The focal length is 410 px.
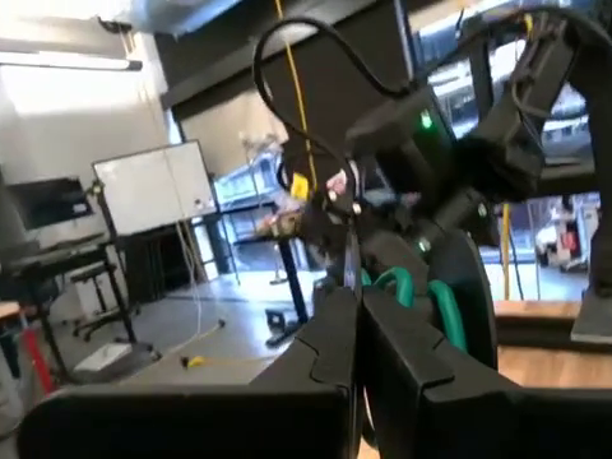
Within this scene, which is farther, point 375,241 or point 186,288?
point 186,288

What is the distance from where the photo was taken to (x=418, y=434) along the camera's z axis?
2.45 inches

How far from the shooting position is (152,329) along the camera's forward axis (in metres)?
4.120

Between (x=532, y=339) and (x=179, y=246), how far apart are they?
491.7 centimetres

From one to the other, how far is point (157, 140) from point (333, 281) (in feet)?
16.396

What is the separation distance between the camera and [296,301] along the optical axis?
3.478m

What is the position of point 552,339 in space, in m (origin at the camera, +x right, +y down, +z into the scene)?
(0.356, 0.159, 0.579)

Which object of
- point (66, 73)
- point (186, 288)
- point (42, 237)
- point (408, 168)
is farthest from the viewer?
point (186, 288)

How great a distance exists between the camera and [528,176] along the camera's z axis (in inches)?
12.77

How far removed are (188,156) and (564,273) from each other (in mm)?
3943

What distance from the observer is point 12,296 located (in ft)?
9.187

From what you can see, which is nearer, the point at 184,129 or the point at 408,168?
the point at 408,168

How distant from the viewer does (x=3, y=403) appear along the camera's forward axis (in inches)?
112.15

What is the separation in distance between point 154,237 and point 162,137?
3.900 feet

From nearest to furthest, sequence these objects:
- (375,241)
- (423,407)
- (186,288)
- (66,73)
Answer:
(423,407) → (375,241) → (66,73) → (186,288)

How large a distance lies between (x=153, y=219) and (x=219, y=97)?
1.512 metres

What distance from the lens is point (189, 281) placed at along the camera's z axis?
5233mm

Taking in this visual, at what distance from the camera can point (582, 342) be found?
550 mm

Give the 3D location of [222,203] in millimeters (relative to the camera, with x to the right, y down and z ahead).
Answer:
(-995, -311, 4970)

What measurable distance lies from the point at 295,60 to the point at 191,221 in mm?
2356

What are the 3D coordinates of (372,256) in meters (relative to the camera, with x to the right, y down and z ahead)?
(0.037, 0.015, 0.227)

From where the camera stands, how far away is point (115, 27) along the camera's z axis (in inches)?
162.08

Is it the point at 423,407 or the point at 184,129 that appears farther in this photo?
the point at 184,129
